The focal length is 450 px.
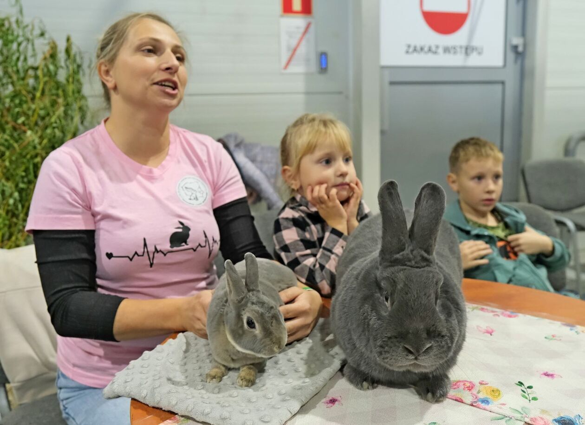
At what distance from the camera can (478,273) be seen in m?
1.70

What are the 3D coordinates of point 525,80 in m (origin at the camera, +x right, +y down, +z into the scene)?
(1.76, -1.00, 3.43)

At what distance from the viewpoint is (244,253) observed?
135cm

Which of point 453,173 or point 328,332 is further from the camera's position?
point 453,173

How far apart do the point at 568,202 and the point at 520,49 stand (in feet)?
3.96

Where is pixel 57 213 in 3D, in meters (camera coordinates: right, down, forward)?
(-0.56, 0.00, 1.09)

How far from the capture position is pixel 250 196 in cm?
230

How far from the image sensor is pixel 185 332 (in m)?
1.05

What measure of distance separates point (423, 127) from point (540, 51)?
3.40 feet

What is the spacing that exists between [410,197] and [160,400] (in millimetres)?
2761

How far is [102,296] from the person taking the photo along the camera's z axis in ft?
3.56

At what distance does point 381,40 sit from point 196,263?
7.79 ft

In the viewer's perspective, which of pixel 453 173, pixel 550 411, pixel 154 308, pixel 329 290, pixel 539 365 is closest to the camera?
pixel 550 411

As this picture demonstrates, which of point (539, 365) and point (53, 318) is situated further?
point (53, 318)

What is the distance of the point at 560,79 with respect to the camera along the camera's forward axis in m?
3.55

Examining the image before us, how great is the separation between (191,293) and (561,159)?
9.31 feet

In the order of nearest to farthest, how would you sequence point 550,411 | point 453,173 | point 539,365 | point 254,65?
point 550,411 → point 539,365 → point 453,173 → point 254,65

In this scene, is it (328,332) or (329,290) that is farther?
(329,290)

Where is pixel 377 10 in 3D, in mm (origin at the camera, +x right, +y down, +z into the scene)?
(516, -1232, 2760)

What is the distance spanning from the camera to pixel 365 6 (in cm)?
273

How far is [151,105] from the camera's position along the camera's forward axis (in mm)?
1194

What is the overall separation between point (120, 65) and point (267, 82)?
165 cm

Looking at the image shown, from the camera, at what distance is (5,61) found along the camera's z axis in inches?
77.2
